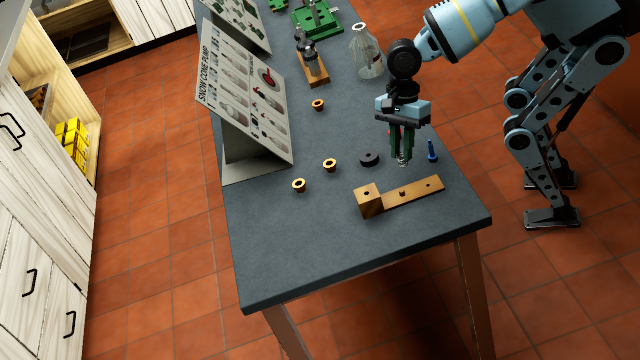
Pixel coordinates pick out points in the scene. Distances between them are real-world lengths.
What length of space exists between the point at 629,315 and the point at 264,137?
130.1 centimetres

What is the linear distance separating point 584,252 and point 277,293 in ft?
4.411

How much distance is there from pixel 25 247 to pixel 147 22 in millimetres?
2337

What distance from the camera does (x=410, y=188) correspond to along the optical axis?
135.6 cm

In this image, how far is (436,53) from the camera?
47.19 inches

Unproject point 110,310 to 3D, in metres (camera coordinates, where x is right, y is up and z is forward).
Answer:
(-0.880, -0.548, 2.565)

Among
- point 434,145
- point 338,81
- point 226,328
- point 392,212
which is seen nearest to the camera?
point 392,212

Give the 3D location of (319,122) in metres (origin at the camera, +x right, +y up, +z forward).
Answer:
(-0.001, 0.155, 1.644)

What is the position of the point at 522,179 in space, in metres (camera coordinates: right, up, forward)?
(0.817, 0.002, 2.464)

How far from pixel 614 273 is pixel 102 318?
6.481 ft

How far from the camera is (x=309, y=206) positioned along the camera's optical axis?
1415 millimetres

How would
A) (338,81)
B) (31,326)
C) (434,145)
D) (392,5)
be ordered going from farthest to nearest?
(392,5) > (31,326) > (338,81) > (434,145)

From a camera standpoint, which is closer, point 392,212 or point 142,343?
point 392,212

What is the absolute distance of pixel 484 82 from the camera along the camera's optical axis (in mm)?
2993

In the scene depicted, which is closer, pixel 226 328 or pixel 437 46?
pixel 437 46

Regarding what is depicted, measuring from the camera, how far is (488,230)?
232.3cm

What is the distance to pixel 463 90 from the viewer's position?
2993 millimetres

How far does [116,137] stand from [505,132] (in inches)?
94.00

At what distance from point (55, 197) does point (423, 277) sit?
155.6cm

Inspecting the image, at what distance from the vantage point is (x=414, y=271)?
2.279m

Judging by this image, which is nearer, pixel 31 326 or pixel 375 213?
pixel 375 213

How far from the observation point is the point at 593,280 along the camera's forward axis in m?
2.048

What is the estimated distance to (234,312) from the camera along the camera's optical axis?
2373 mm
